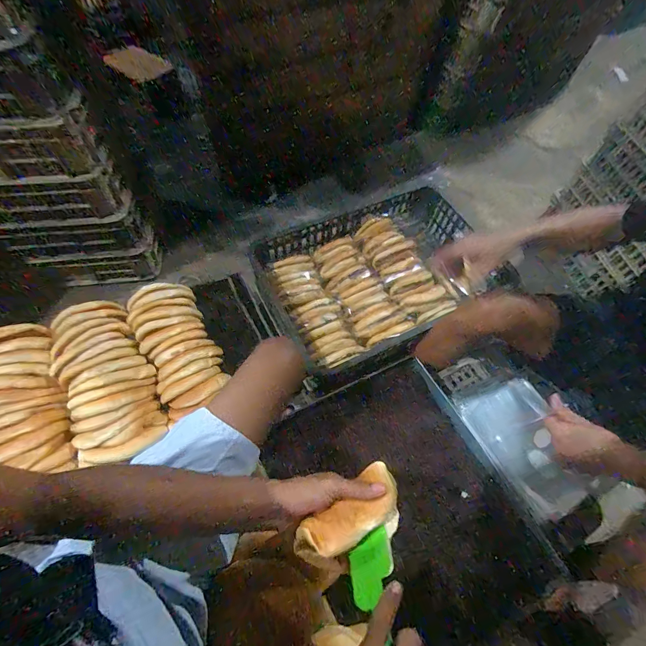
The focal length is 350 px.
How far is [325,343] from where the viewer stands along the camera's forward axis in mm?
875

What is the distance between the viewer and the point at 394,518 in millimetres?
428

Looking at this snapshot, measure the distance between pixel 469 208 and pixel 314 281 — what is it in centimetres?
106.8

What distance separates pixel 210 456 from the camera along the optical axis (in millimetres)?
459

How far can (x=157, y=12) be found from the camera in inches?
7.92

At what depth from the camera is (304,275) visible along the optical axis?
96.8cm

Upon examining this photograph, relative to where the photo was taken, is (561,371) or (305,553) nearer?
(305,553)

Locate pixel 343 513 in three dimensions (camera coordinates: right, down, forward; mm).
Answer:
(24, 223, 407)

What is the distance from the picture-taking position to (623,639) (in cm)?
61.5

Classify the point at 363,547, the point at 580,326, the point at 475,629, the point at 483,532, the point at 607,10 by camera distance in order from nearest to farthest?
the point at 363,547, the point at 475,629, the point at 483,532, the point at 580,326, the point at 607,10

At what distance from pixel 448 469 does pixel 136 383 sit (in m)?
0.70

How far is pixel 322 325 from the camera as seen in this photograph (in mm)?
898

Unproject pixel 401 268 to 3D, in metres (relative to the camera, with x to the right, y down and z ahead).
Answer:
(0.229, -0.159, 1.026)

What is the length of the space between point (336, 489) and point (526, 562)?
436 mm

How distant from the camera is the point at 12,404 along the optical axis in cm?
72.4

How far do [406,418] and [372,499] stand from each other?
0.33 meters

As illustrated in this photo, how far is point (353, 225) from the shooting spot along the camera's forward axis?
3.600 feet

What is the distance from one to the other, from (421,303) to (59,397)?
2.954 feet

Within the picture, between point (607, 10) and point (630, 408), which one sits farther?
point (607, 10)

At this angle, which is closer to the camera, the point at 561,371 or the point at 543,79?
the point at 561,371

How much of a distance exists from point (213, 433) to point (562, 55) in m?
1.79

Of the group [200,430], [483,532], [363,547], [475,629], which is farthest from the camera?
[483,532]

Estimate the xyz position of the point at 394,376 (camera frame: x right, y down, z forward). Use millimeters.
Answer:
(152, 115, 749)
